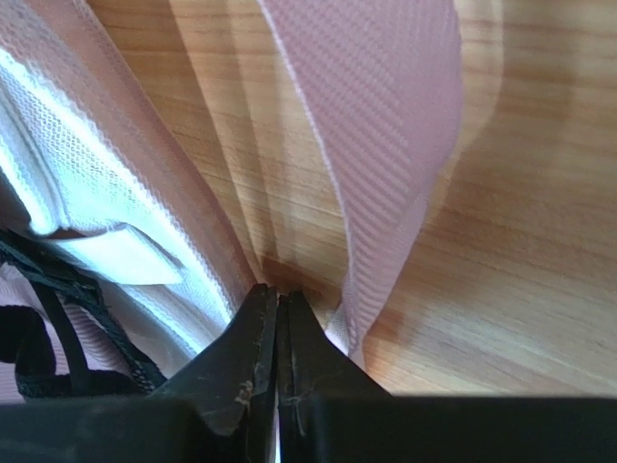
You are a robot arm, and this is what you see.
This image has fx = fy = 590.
Query: Is the surface at (449, 430) nearer to the camera than the surface at (579, 372), or the other way round?
Result: The surface at (449, 430).
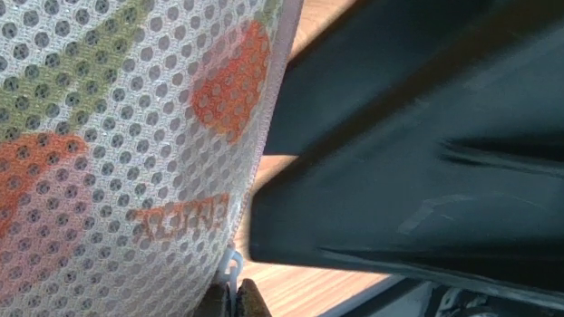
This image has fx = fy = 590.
Query: Is the surface at (367, 240) nearer to the camera than the surface at (335, 298), or the other way round?
Result: The surface at (367, 240).
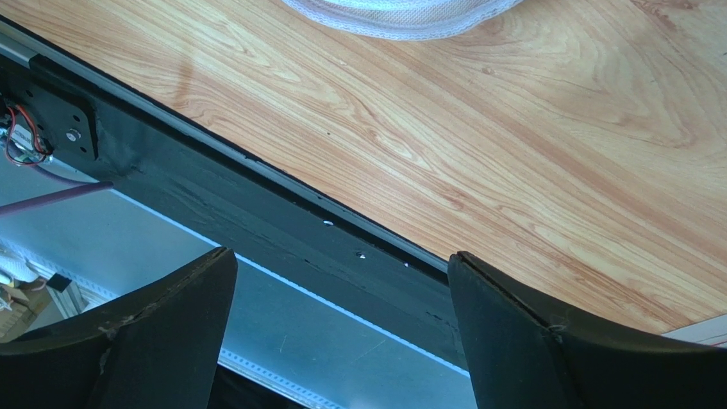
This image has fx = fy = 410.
Query: Is the surface at (533, 218) nearer to the camera than the surface at (344, 236), or the other way round?
Result: The surface at (533, 218).
